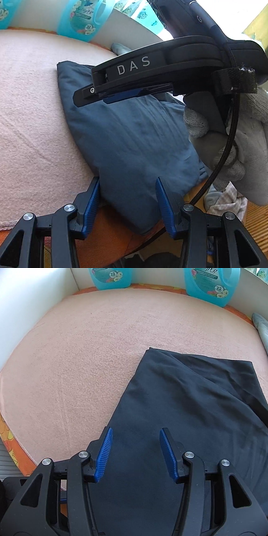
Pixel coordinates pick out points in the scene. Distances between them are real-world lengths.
Prompt: How distant is the spot at pixel 30,85 from the spot at pixel 181,75?
Response: Roughly 0.188 metres in a straight line.

Prompt: Could you estimate how far the spot at pixel 181,75 is from the camera?
Response: 0.071 metres from the camera.

Prompt: Pick the nearer of the spot at pixel 134,249 and the spot at pixel 30,85.
Response: The nearer one is the spot at pixel 134,249.

Prompt: If you stretched a string from the spot at pixel 103,145 straight to the spot at pixel 161,117, how long would it be?
Response: Just about 0.175 metres.

Prompt: Does the camera see the spot at pixel 164,135 from a shorter distance than the spot at pixel 103,145?
Response: nope

Prompt: In the actual world, the spot at pixel 134,249 is how far from the spot at pixel 164,135?
Response: About 0.186 metres.

